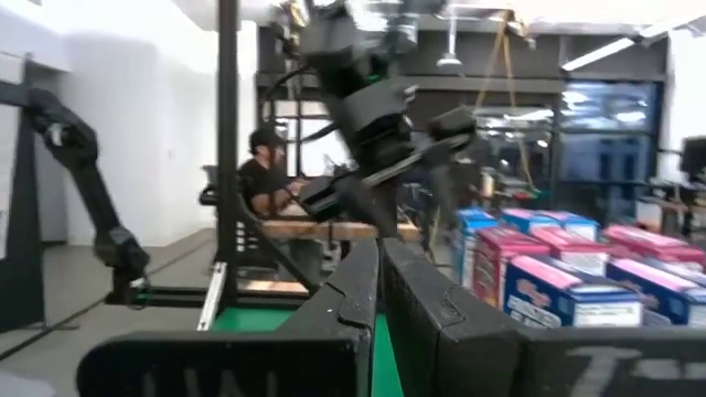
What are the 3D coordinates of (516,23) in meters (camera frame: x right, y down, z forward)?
(1.853, -1.912, 3.941)

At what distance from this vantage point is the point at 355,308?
0.065 meters

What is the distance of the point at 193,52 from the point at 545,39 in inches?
156.43

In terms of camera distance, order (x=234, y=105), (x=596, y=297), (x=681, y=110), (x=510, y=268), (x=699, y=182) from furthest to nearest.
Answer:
1. (x=681, y=110)
2. (x=699, y=182)
3. (x=234, y=105)
4. (x=510, y=268)
5. (x=596, y=297)

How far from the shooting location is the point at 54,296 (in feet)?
7.995

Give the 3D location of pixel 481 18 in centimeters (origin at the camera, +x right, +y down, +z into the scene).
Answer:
(147.3, -199.0, 397.9)

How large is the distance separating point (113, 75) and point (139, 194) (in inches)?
46.81

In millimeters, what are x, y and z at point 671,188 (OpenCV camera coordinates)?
(3116, -80, 3438)

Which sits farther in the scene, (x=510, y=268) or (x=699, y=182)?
(x=699, y=182)

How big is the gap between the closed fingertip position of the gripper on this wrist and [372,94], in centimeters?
23.3

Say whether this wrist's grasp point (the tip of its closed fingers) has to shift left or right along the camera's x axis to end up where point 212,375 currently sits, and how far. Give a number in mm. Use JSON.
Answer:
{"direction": "left", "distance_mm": 25}

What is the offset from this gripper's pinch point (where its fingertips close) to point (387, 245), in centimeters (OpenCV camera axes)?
(0.0, -0.5, -1.1)

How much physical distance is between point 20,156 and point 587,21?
5.043 meters

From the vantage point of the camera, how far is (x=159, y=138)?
3533 millimetres

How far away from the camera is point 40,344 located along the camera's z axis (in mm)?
1895

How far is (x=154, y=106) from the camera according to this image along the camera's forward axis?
352.9cm

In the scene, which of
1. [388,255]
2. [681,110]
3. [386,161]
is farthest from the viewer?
[681,110]

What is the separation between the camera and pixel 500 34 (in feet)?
13.078

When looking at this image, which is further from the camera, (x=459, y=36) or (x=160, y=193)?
(x=459, y=36)

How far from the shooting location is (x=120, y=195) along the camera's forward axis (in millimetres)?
3557

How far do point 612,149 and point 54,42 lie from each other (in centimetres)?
593.5

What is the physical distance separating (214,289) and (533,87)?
4.322 meters

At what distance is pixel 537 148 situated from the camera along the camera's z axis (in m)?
4.117

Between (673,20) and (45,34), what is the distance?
20.288 ft

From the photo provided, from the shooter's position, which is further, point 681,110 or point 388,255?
point 681,110

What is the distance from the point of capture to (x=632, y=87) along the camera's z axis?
13.302 ft

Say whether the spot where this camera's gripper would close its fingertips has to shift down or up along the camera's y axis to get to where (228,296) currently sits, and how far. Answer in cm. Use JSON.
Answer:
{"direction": "down", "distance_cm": 20.0}
